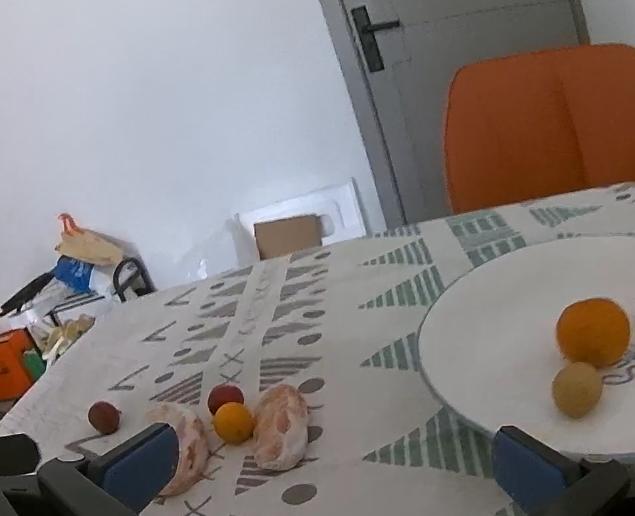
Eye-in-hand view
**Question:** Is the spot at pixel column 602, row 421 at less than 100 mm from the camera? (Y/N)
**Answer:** N

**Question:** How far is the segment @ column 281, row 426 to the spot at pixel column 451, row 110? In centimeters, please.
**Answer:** Around 59.5 cm, point to point.

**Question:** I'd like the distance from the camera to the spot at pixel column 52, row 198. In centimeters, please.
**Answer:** The camera is 191.8 cm from the spot at pixel column 52, row 198.

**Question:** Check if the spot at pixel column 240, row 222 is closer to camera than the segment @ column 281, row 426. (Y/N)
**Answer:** N

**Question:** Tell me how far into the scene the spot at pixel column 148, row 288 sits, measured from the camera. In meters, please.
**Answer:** Around 1.980 m.

